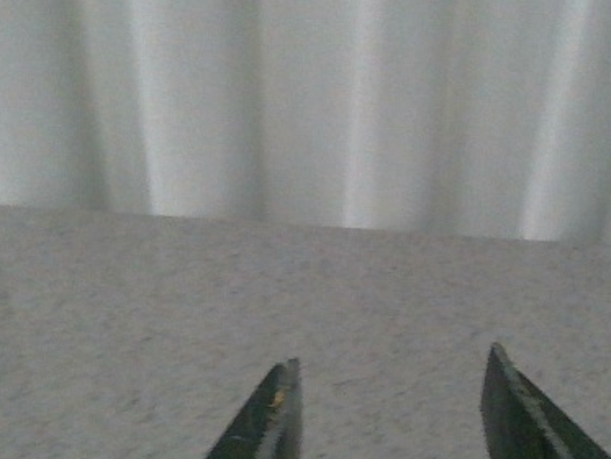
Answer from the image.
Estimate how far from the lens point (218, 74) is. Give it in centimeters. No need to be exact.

about 51 centimeters

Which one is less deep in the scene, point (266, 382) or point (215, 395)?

point (266, 382)

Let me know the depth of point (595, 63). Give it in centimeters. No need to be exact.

about 47 centimeters

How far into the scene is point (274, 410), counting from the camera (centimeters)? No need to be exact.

about 8 centimeters

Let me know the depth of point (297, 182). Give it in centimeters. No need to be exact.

about 54 centimeters

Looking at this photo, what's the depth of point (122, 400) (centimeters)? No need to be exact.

about 36 centimeters

